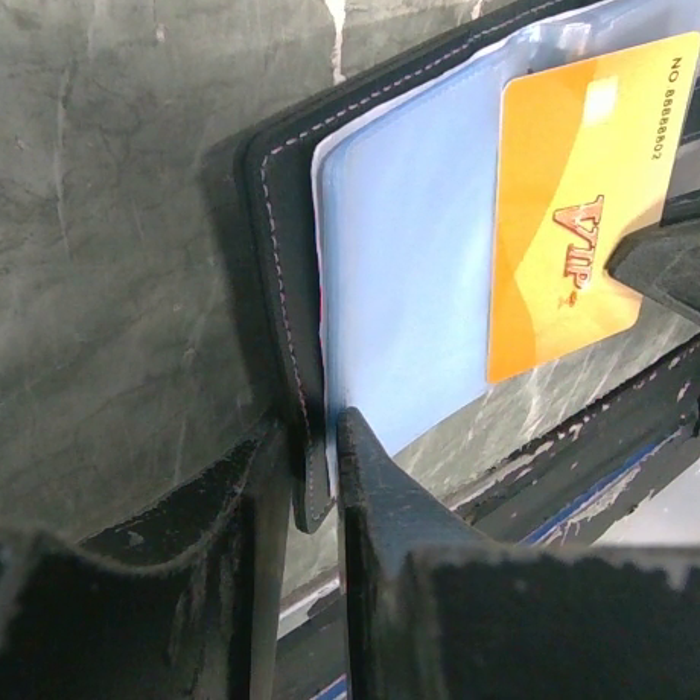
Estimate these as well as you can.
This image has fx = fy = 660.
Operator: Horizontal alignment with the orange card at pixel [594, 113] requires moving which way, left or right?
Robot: I'd say right.
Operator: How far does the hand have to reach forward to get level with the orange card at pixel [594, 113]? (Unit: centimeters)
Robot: It's 5.3 centimeters.
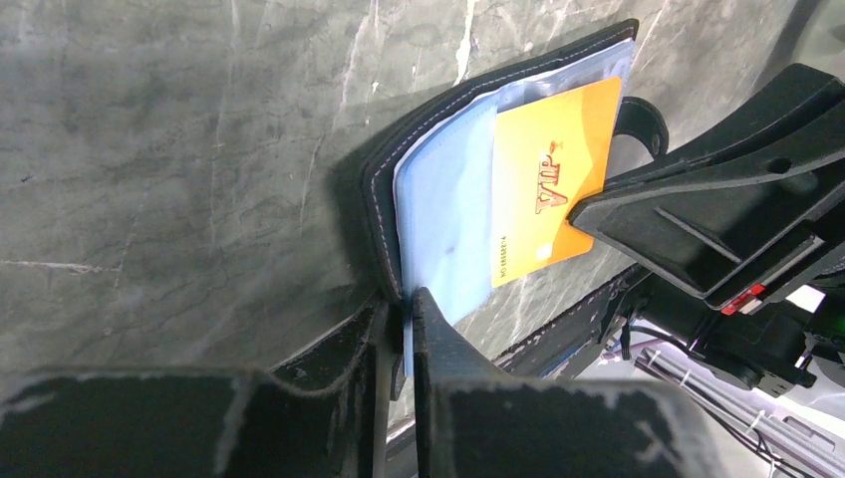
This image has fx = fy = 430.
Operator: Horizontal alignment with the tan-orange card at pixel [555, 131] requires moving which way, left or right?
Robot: I'd say right.
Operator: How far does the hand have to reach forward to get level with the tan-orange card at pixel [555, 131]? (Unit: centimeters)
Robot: It's 5.3 centimeters.
